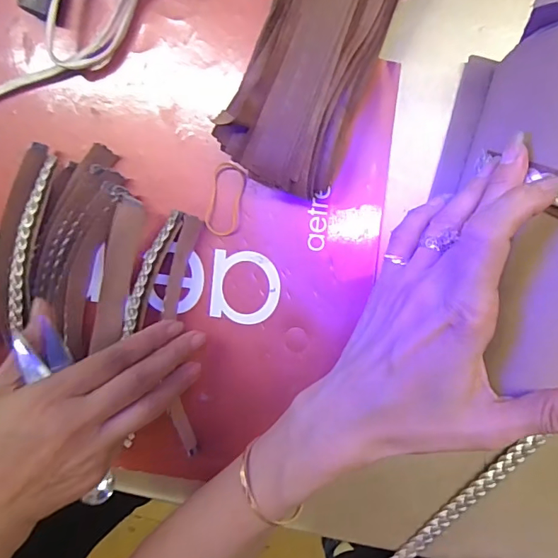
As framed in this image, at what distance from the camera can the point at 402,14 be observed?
0.31 metres

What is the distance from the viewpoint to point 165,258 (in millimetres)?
353

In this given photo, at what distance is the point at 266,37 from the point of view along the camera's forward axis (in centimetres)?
28.9

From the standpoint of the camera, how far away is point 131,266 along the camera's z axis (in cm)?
36.6

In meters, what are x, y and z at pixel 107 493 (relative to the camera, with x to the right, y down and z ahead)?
(-0.109, 0.141, 0.311)

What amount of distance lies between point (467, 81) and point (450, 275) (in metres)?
0.18

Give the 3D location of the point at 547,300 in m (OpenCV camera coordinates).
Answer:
(0.125, 0.010, 0.193)

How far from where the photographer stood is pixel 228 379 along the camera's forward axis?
360mm

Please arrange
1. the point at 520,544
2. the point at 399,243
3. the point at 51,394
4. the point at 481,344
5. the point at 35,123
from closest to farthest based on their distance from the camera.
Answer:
the point at 481,344, the point at 399,243, the point at 51,394, the point at 520,544, the point at 35,123

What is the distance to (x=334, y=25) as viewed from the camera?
28.3cm

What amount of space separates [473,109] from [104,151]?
0.879ft

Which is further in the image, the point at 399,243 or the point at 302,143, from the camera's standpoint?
the point at 302,143

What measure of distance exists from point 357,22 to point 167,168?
0.570 feet

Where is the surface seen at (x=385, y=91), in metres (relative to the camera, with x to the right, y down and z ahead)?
(0.076, -0.132, 0.314)

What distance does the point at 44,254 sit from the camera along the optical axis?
1.212 ft

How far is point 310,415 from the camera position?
0.23 metres

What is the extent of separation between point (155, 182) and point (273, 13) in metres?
0.15

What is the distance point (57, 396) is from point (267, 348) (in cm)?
13.7

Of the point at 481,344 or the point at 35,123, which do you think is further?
the point at 35,123

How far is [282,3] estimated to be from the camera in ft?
0.93

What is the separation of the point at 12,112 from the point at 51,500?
0.952 feet

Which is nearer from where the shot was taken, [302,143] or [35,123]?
[302,143]

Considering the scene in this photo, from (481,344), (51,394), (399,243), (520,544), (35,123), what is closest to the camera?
(481,344)
